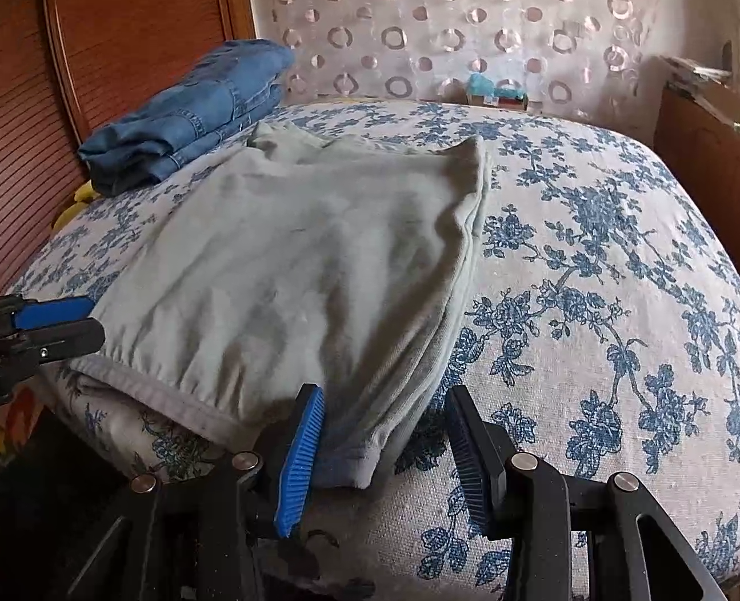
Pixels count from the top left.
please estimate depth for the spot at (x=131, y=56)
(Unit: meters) About 0.646 m
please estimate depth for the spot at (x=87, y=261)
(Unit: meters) About 0.259 m
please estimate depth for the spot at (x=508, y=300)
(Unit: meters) About 0.173 m
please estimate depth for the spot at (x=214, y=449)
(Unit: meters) About 0.130 m
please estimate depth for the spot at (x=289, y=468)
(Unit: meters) About 0.079 m
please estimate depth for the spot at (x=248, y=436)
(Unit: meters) About 0.128 m
